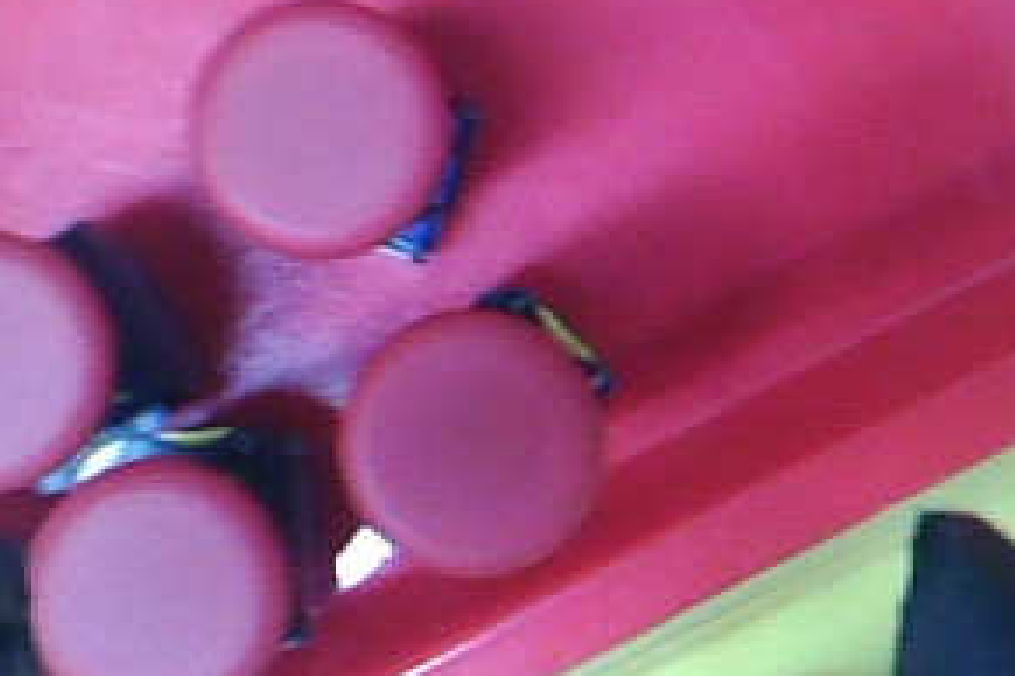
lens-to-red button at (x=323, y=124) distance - 24 cm
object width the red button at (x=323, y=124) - 4 cm
